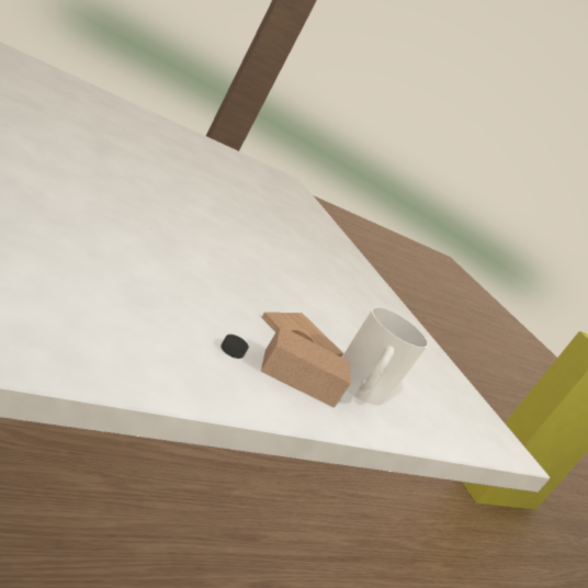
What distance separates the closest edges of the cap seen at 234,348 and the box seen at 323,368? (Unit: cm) Approximately 2.2cm.
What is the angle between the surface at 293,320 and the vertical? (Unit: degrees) Approximately 90°.
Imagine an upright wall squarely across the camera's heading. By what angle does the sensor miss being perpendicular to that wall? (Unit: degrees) Approximately 70°.
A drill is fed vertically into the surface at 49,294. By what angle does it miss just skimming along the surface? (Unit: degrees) Approximately 90°.
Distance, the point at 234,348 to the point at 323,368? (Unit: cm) Approximately 9.6cm.
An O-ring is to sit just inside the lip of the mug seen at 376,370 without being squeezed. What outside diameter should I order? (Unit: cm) Approximately 7.6cm.
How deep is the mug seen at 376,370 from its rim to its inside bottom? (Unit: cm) Approximately 8.9cm.
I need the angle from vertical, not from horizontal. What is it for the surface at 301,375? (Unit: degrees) Approximately 0°.
